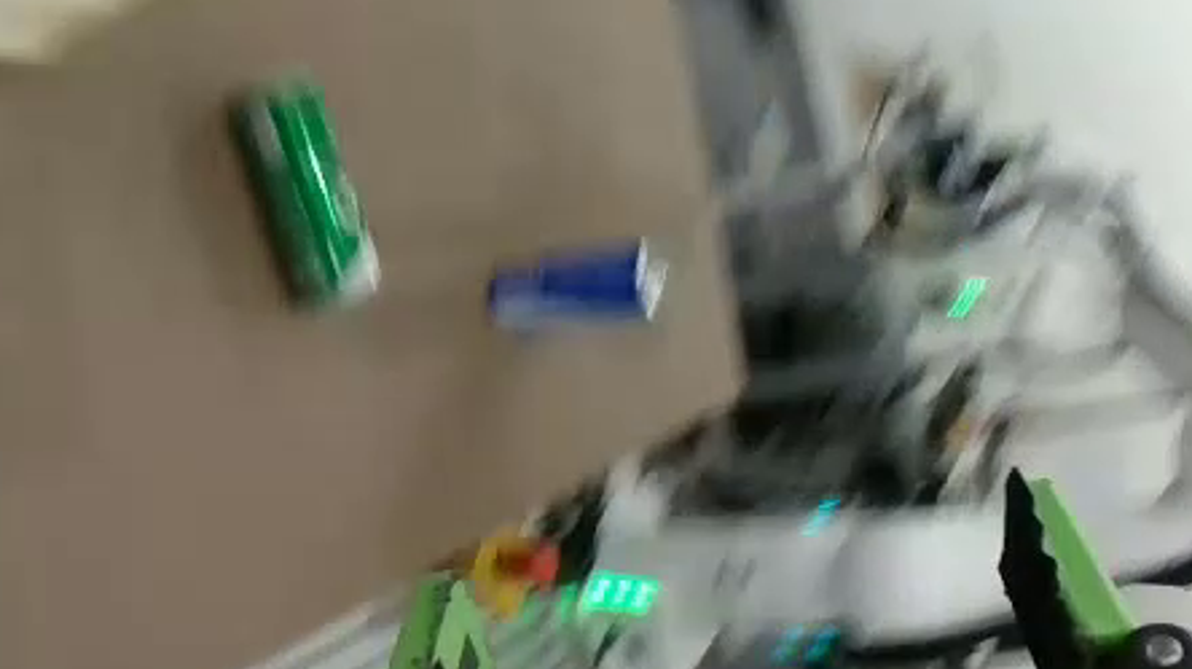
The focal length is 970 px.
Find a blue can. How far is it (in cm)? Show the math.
Position in the image: (605, 286)
Edges: (491, 292), (665, 280)
Apparent span = √((665 − 491)² + (292 − 280)²) = 174 px
Real span ≈ 13.2 cm
Depth = focal length × real span ÷ apparent span = 970 × 13.2 ÷ 174 = 73.6 cm
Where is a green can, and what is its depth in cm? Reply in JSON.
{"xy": [283, 130], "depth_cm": 51.5}
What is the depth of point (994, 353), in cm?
257.9
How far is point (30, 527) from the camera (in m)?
0.375
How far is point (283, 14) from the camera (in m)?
0.561
